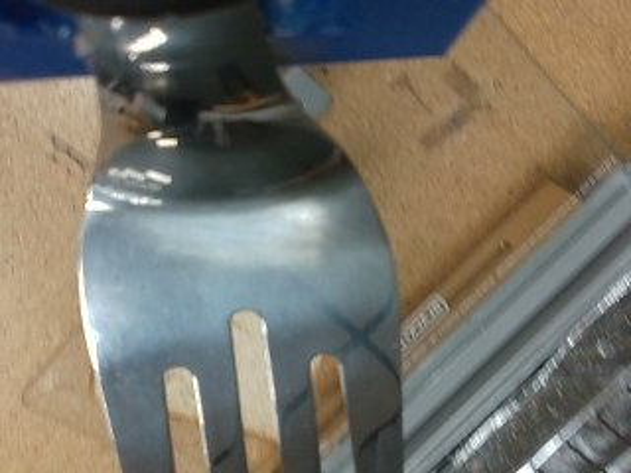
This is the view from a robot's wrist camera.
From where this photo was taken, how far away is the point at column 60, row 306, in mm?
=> That's 350 millimetres.
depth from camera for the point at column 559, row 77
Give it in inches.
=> 13.7 inches, roughly.
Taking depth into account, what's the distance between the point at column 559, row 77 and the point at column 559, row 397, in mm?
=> approx 178 millimetres
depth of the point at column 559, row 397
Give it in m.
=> The camera is 0.300 metres from the point at column 559, row 397.
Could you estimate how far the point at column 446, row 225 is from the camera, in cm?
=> Depth: 37.1 centimetres.
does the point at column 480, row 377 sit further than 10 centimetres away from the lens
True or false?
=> true
